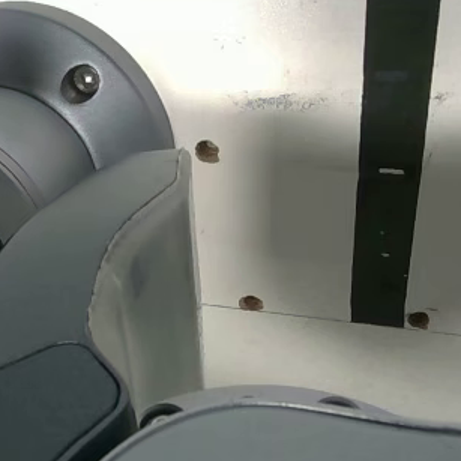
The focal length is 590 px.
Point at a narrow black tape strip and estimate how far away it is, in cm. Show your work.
Position in the image: (401, 104)
Endpoints: (363, 105), (428, 112)
Span in the image = √((428 - 363)² + (112 - 105)²) = 65 px
Physical span ≈ 2.0 cm
Depth = focal length × physical span / span in the image = 590 × 2.0 / 65 = 18.2 cm
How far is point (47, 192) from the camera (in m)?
0.17
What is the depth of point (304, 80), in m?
0.19
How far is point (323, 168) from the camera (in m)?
0.20
